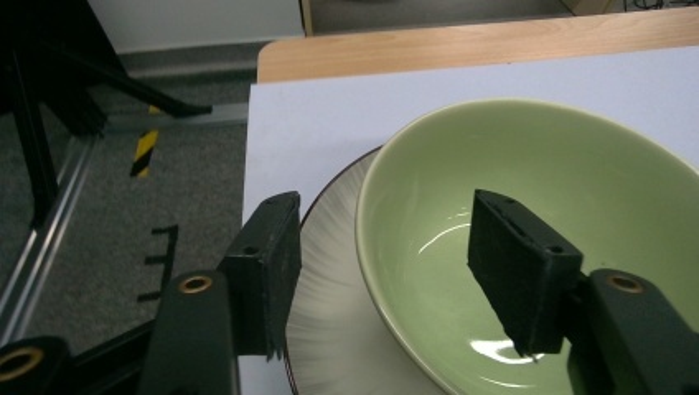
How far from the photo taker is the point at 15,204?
1.013 meters

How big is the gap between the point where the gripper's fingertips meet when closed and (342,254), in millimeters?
61

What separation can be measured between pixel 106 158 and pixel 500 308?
130.9 cm

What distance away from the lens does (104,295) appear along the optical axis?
85.6 cm

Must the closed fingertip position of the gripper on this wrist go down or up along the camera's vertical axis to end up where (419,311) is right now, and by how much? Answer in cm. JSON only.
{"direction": "down", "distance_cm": 4.3}

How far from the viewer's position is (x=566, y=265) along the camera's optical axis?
68 millimetres

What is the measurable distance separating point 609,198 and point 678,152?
129mm

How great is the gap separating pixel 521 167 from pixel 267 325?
0.443 ft

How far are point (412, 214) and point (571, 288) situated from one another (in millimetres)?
94

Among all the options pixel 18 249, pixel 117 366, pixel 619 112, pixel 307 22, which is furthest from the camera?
pixel 307 22

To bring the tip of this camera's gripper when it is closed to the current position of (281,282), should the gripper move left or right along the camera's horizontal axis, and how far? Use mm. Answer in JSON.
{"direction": "left", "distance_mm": 25}

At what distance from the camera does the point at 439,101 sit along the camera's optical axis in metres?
0.255

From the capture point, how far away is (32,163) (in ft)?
2.974

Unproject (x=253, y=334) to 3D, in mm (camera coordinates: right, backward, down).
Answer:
(-20, -73, 28)

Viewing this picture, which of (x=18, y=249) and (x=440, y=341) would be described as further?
(x=18, y=249)

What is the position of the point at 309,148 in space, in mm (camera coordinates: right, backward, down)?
(-26, -228, -31)

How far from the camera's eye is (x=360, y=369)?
5.68 inches

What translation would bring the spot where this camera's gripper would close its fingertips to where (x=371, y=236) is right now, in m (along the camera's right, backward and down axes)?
(-0.002, -0.009, 0.006)

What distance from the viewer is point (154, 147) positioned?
1.137 meters

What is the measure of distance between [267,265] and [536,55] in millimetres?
344

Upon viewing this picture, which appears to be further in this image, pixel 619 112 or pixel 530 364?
pixel 619 112

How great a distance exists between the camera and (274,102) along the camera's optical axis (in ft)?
0.832

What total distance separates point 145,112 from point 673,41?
1355 mm

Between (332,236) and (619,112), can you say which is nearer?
(332,236)

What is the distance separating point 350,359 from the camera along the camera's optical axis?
0.146m

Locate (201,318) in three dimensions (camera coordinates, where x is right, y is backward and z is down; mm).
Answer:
(-25, -59, 20)

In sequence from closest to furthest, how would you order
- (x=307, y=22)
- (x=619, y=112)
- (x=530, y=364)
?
(x=530, y=364)
(x=619, y=112)
(x=307, y=22)
